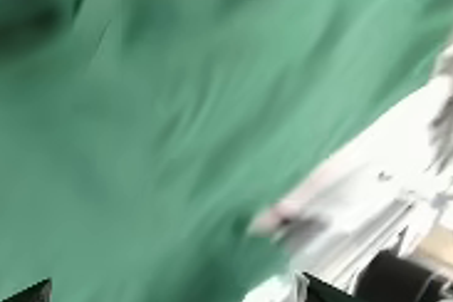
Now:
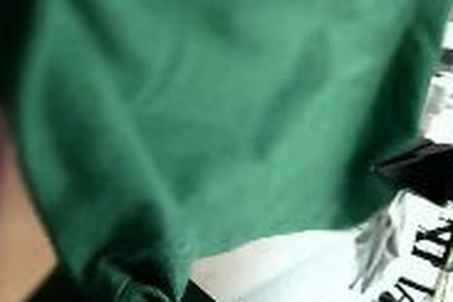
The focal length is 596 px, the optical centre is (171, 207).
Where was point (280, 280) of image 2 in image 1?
[341, 186]
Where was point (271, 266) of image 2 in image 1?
[329, 176]
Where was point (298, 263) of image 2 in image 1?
[360, 166]
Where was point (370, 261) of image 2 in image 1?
[446, 144]
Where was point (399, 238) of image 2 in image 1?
out of view
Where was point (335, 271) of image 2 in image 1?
[404, 162]
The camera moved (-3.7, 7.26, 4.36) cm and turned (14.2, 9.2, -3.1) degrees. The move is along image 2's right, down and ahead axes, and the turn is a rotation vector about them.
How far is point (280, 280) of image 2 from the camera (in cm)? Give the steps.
Match in image 1: (341, 186)
Lens distortion: small
With the camera's turn undone = (341, 186) rotated by (-14.2, -9.2, 3.1) degrees = (240, 341)
Disparity in y = 341 - 280 = 61 px
Pixels from centre = 341 - 207 = 134 px
Depth = (focal length × move down - pixels from centre × move ahead) / disparity = (596 × 7.26 - 134 × 4.36) / 61 = (4326.96 - 584.24) / 61 = 3742.72 / 61 = 61.4 cm
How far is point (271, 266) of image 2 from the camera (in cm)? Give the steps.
Match in image 1: (329, 176)
Lens distortion: small
With the camera's turn undone = (329, 176) rotated by (-14.2, -9.2, 3.1) degrees = (229, 330)
Disparity in y = 330 - 266 = 64 px
Pixels from centre = 330 - 207 = 123 px
Depth = (focal length × move down - pixels from centre × move ahead) / disparity = (596 × 7.26 - 123 × 4.36) / 64 = (4326.96 - 536.28) / 64 = 3790.68 / 64 = 59.2 cm
